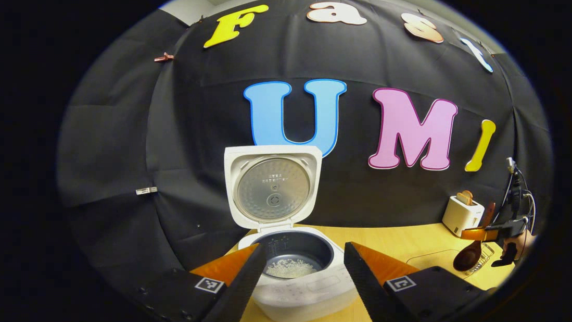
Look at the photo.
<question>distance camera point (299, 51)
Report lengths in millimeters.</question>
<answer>Somewhere near 445 millimeters.</answer>
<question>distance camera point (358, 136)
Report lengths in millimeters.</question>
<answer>Somewhere near 483 millimeters.</answer>
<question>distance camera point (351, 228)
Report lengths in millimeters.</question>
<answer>Somewhere near 632 millimeters.</answer>
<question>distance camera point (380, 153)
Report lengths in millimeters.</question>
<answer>Somewhere near 479 millimeters.</answer>
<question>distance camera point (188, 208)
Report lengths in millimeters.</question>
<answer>Somewhere near 643 millimeters.</answer>
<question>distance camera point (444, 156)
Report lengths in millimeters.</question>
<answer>Somewhere near 403 millimeters.</answer>
